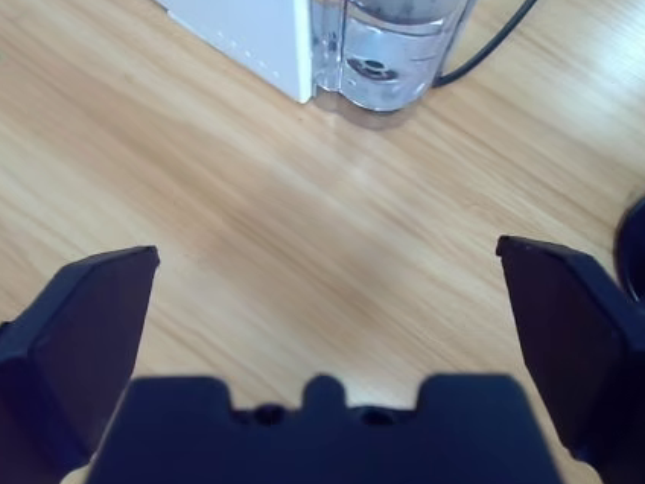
So how far away from us is point (633, 200) in this picture?
31.3 centimetres

Find the real distance, not the image one, between point (341, 291) and point (633, 200).
21.4 centimetres

Is point (586, 344) located more distant from the camera compared to point (341, 291)? (Y/N)
N

what depth is point (531, 230) at
30.8 centimetres

What's the camera's distance to point (259, 370)?
28.3 centimetres

Not the pixel distance, the real one: how far is point (586, 344) from point (259, 370)?
22.7 centimetres

